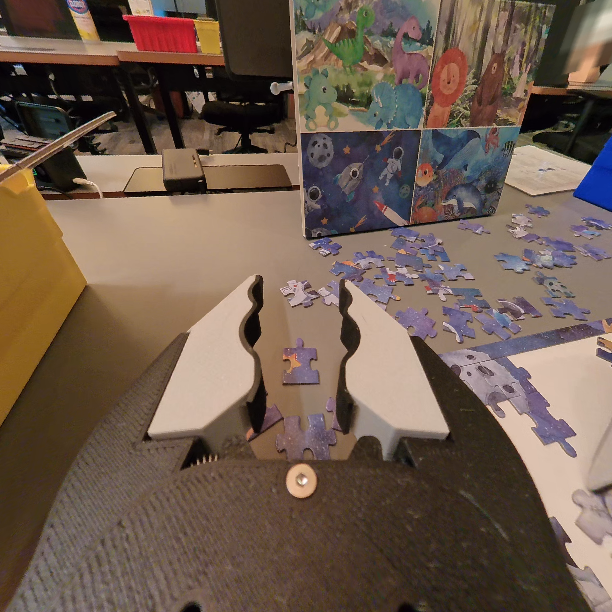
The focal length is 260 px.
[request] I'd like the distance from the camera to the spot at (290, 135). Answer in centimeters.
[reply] I'd estimate 296.8 centimeters.
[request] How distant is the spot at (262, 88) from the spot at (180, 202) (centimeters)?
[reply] roughly 164.1 centimeters
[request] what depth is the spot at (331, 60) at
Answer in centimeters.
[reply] I'd estimate 24.7 centimeters.
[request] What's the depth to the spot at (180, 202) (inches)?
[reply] It's roughly 14.5 inches from the lens.
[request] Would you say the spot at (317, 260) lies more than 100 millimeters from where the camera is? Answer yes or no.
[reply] Yes.
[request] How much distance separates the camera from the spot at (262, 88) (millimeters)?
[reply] It's roughly 1534 millimeters from the lens.
